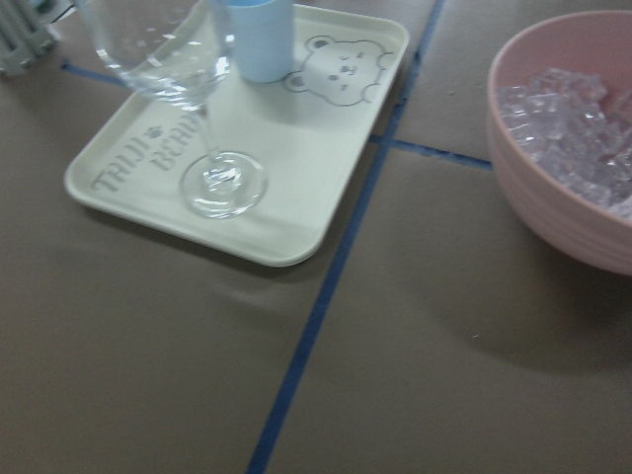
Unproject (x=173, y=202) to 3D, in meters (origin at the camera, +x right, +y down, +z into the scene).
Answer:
(-0.111, -0.028, 0.356)

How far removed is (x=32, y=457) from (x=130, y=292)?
0.359ft

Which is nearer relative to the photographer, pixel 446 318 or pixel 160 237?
pixel 446 318

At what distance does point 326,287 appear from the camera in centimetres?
31.2

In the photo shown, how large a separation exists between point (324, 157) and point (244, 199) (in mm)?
76

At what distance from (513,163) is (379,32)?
27.6 centimetres

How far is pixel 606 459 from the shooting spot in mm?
247

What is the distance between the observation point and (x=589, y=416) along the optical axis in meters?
0.259

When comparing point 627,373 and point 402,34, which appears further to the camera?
point 402,34

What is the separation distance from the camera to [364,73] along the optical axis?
438 mm

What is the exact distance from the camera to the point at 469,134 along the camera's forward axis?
0.387m

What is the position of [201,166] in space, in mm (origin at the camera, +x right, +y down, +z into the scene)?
(-94, -60, 378)

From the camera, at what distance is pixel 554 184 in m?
0.240

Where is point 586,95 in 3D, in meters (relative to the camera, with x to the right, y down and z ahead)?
(0.186, -0.100, 0.316)

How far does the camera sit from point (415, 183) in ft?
1.181

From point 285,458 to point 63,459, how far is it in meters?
0.126

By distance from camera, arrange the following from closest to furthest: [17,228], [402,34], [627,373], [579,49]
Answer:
[627,373] < [579,49] < [17,228] < [402,34]

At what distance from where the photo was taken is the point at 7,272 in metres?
0.329

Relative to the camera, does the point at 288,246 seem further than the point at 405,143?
No

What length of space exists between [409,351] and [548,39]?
235 mm

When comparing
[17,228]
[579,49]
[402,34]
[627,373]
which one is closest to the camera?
[627,373]

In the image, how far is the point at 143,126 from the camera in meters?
0.408

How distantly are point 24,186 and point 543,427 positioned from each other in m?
0.412
